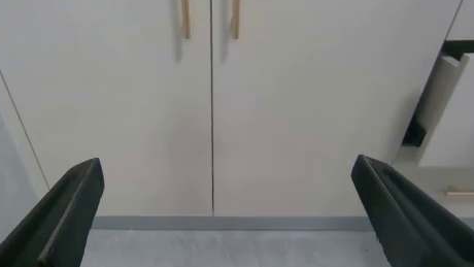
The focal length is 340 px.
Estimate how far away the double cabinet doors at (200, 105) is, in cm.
70.4
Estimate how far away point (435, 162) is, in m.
0.701
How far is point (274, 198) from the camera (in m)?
0.872
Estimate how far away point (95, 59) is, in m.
0.638
